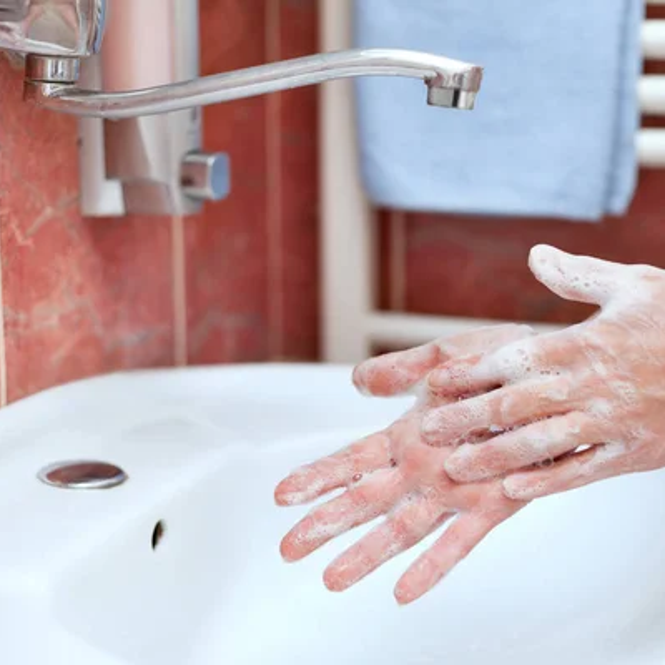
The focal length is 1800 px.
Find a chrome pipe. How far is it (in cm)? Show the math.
Location: (258, 82)
Edges: (25, 95), (481, 68)
Size in pixels = sqrt((481 - 25)**2 + (95 - 68)**2) = 457 px
Actual size ~ 22.0 cm
Distance = focal length * actual size / size in pixels = 1800 * 22.0 / 457 = 86.7 cm
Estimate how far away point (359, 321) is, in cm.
128.3
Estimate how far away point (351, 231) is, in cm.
126.4
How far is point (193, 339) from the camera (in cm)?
117.1
